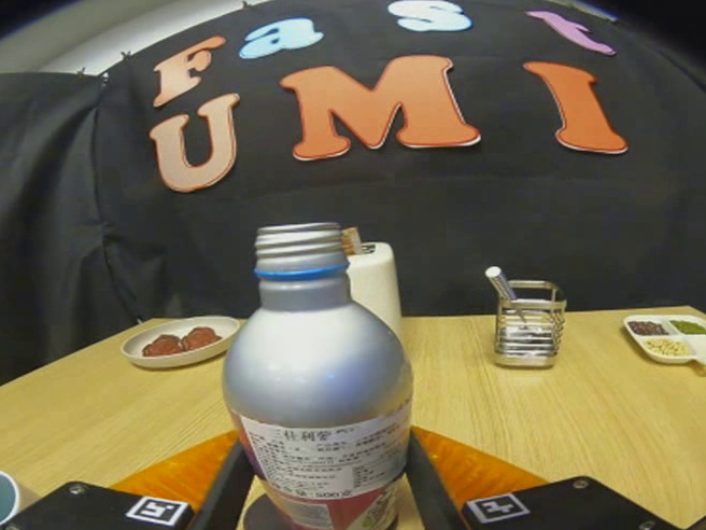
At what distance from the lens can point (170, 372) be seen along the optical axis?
1.432ft

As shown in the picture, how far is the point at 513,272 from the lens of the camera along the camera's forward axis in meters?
0.672

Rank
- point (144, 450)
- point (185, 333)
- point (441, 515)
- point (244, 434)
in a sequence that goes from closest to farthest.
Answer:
point (441, 515)
point (244, 434)
point (144, 450)
point (185, 333)

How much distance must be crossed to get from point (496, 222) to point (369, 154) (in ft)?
0.971

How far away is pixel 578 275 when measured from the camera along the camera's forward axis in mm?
632

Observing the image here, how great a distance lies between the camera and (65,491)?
51mm

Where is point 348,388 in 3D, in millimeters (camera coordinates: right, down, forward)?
(-1, 39, 92)

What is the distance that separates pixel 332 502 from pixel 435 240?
0.645 metres

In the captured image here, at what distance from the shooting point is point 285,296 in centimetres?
10.2

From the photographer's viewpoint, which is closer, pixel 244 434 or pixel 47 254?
pixel 244 434

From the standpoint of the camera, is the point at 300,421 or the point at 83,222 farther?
the point at 83,222

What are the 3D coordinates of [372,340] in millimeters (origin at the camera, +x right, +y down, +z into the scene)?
(6, 26, 105)

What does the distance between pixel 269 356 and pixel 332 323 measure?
2.1 cm

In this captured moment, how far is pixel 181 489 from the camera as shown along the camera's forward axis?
7.7 centimetres

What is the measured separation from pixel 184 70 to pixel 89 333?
85.6cm

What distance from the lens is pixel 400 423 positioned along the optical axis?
0.106 meters

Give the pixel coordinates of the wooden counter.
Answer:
[610, 418]

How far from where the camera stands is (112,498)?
56 mm
